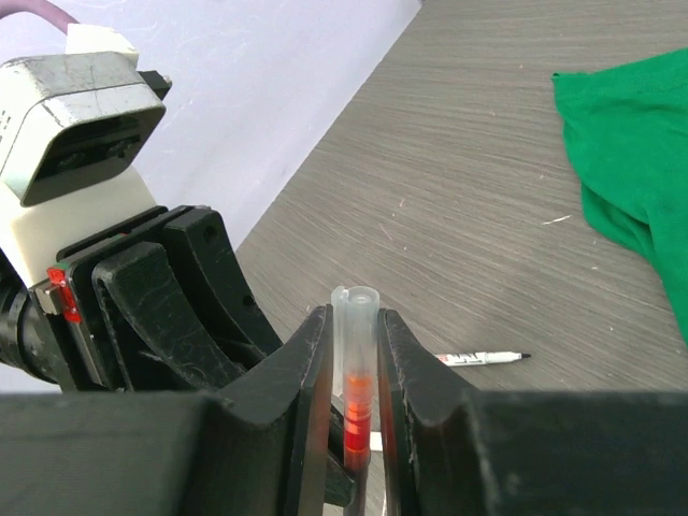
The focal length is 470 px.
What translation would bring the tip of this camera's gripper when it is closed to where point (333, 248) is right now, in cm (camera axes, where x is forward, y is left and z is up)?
(43.0, 1.5, 3.1)

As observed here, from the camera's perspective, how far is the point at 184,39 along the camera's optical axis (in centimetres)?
62.8

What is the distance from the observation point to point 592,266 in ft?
1.206

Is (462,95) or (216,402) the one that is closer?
(216,402)

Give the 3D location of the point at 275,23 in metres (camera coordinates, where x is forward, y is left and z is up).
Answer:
(0.685, 0.099, 0.343)

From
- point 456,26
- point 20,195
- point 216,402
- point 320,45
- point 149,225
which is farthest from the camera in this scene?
point 320,45

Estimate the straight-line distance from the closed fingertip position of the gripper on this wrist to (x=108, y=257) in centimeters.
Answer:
8.4

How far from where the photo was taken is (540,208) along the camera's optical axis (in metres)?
0.426

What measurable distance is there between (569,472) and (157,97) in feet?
0.510

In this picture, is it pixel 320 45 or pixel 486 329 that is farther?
pixel 320 45

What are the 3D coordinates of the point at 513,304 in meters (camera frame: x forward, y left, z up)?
(0.394, -0.146, -0.040)

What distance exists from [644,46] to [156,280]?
0.503 m

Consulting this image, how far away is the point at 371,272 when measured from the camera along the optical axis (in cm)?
51.8

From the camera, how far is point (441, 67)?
63.2 centimetres

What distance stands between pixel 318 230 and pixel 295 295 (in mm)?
94

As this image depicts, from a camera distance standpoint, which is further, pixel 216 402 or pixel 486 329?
pixel 486 329

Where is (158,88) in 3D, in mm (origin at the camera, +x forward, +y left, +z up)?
(157, 62, 56)

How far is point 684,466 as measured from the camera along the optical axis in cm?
2.9

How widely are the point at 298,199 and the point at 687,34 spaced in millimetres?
485

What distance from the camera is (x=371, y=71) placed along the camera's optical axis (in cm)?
74.1

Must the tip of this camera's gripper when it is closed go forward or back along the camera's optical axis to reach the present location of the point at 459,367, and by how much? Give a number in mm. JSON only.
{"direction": "forward", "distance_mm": 246}

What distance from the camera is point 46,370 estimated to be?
18.9 cm

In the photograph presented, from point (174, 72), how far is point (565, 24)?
19.57 inches

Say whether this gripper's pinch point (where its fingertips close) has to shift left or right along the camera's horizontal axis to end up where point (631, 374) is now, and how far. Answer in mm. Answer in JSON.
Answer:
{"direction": "right", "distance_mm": 197}

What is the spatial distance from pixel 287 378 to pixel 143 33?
2.127 ft

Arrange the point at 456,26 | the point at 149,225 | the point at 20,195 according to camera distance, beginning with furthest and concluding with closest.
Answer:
the point at 456,26 > the point at 149,225 > the point at 20,195

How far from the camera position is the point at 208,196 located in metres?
0.717
